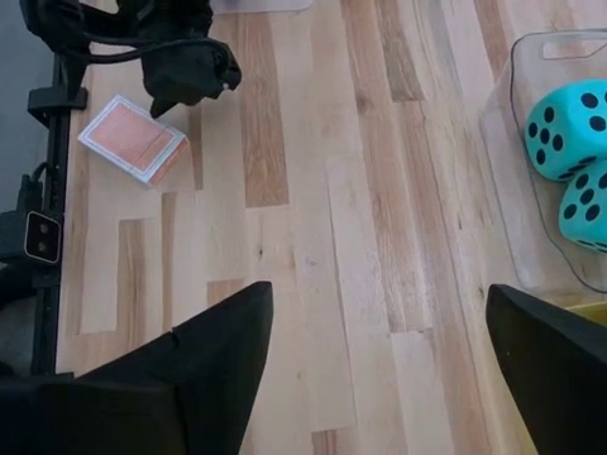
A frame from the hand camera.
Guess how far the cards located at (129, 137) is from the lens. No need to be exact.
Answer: Around 47cm.
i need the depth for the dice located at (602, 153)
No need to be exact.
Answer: Around 37cm.
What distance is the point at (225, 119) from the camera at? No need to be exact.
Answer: Around 48cm.
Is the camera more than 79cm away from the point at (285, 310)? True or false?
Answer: False.
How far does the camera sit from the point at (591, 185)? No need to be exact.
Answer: Around 38cm.
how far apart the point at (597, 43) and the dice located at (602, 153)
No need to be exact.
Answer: Around 13cm.
